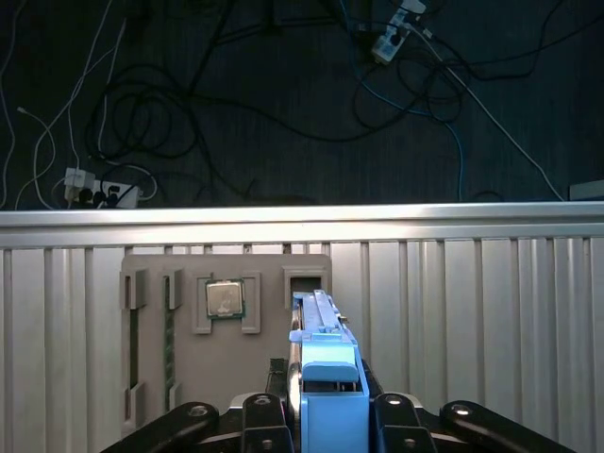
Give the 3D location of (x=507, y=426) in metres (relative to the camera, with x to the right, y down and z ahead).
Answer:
(0.056, 0.053, 0.101)

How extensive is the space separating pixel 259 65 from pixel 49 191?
30.32 inches

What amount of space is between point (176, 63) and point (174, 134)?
0.747 ft

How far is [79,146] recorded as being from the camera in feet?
3.843

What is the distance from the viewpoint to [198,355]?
365 mm

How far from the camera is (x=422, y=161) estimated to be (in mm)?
1209

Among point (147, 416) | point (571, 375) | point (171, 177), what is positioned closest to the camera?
point (147, 416)

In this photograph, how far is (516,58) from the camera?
121.7cm

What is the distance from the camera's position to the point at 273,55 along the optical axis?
3.914 ft

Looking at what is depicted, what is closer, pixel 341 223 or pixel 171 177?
pixel 341 223

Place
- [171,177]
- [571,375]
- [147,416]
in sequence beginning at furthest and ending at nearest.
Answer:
[171,177], [571,375], [147,416]

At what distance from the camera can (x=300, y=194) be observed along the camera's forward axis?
118.8cm

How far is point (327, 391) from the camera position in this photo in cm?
12.4

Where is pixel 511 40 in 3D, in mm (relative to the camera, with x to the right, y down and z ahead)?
(692, -629, 1217)

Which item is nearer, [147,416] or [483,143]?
[147,416]

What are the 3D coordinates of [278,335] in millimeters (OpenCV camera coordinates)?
(-23, 103, 368)

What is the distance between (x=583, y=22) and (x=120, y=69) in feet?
4.979

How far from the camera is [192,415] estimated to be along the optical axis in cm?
10.2

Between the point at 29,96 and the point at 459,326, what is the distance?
1395 millimetres

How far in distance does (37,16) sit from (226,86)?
2.098 ft

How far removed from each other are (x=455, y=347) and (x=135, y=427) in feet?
1.051

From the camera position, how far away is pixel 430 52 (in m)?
1.211
